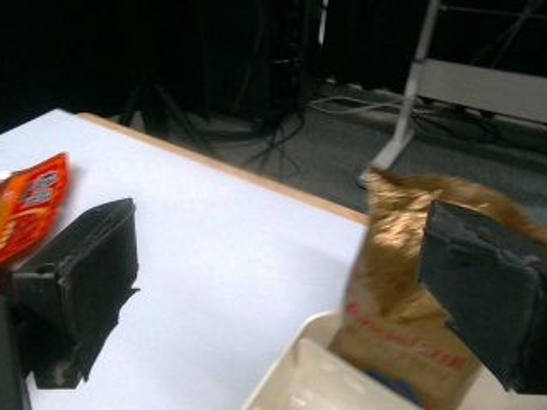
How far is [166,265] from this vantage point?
37.5 cm

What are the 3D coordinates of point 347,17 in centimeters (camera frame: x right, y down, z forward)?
(38.4, -97.8, 197.4)

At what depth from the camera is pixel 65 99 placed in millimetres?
1357

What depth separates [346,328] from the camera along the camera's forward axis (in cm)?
23.6

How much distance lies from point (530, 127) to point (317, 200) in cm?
186.1

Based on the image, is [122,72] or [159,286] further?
[122,72]

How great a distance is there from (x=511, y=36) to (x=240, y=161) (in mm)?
1178

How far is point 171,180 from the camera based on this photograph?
0.49 m

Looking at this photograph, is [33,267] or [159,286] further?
[159,286]

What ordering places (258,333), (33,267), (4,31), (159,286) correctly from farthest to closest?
(4,31), (159,286), (258,333), (33,267)

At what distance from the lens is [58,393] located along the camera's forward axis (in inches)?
10.85

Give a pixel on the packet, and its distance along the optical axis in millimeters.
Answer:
(392, 299), 201 millimeters

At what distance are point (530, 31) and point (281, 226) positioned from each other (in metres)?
1.60

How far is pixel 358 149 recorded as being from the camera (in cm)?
173.4

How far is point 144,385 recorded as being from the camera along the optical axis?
28.3 centimetres

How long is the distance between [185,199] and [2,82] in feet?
3.56

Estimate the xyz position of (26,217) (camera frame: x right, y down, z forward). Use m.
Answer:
(-0.288, 0.015, 0.407)

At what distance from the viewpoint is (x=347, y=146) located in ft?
5.74
